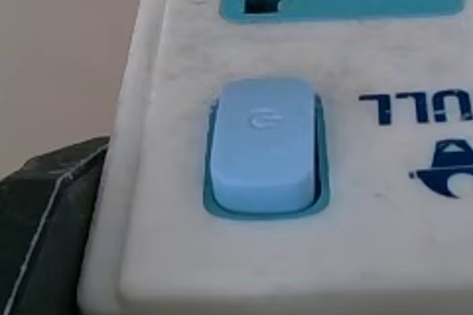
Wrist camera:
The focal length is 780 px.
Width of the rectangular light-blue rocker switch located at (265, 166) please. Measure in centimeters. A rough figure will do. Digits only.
1

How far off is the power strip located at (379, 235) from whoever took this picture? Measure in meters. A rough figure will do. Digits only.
0.07

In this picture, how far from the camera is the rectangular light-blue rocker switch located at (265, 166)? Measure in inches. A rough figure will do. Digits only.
3

